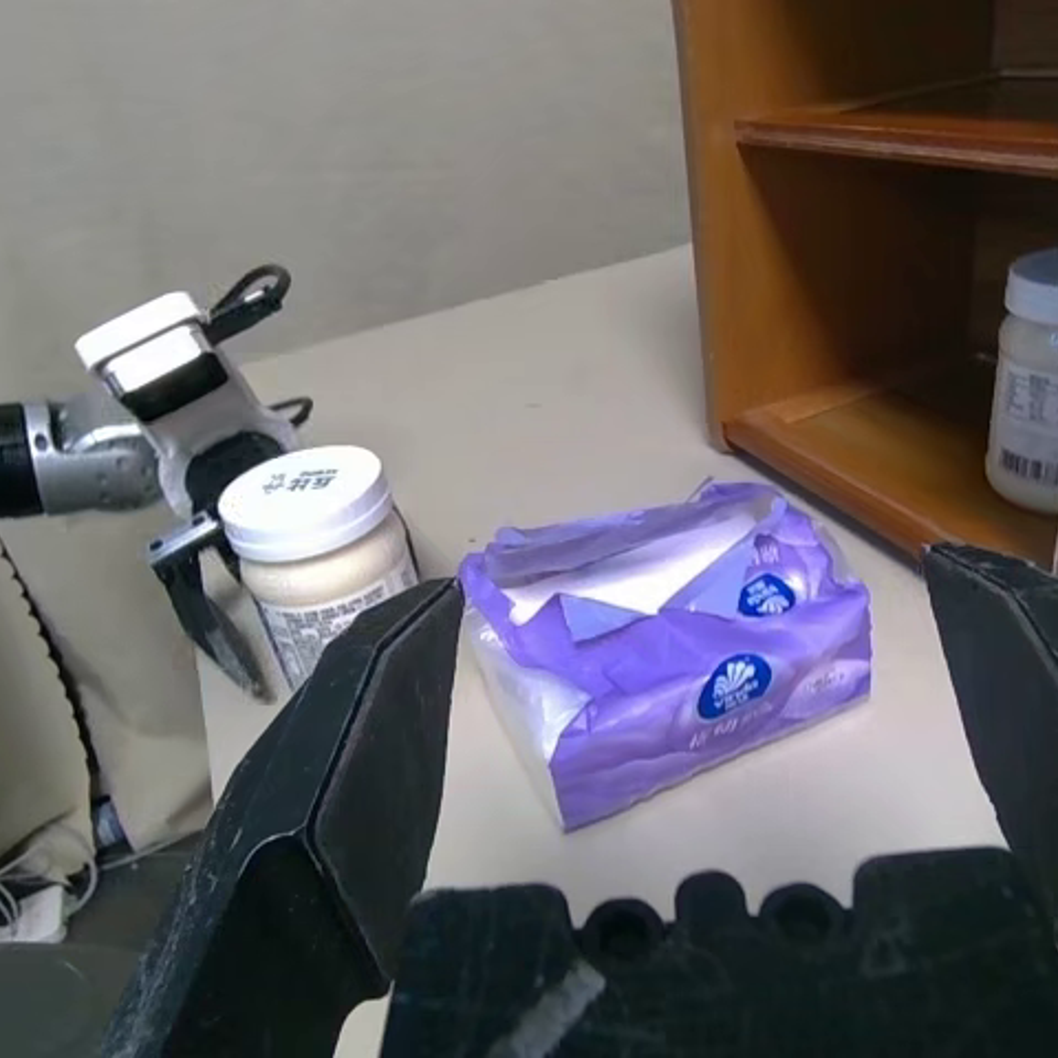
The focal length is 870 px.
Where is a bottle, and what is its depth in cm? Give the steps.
Position in the image: (314, 527)
Edges: (247, 588), (404, 529)
Apparent span = sqrt((404 - 247)^2 + (588 - 529)^2) = 168 px
True span: about 5.5 cm
Distance = focal length * true span / apparent span = 870 * 5.5 / 168 = 28.5 cm
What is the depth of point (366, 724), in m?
0.076
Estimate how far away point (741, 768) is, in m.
0.276
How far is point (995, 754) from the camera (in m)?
0.087
